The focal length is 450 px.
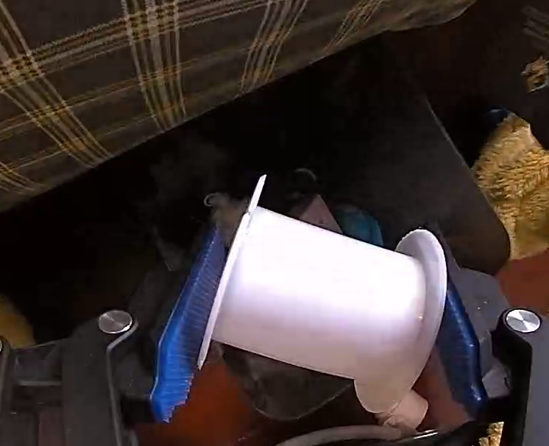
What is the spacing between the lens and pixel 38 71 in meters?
0.102

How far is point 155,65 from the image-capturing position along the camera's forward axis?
128 millimetres

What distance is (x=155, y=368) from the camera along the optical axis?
7.5 centimetres

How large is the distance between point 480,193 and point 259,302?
0.235 meters

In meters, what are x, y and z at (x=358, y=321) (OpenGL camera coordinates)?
(0.017, -0.021, -0.095)

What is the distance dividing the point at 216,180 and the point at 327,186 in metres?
0.107

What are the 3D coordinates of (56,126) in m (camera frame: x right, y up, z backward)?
(-0.074, 0.029, -0.138)

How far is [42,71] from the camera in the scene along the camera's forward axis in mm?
104

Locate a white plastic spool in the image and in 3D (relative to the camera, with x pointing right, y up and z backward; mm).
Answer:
[333,298], at (12, -16, -96)

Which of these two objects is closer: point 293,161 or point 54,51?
point 54,51

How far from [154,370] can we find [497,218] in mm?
270

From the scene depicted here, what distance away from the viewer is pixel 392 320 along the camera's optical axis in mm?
95

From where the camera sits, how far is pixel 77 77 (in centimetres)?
11.4

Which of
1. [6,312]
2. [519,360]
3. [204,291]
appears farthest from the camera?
[6,312]

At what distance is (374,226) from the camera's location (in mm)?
404

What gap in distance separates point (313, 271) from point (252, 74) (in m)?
0.101

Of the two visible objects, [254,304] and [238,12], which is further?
[238,12]

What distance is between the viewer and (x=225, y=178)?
1.435ft
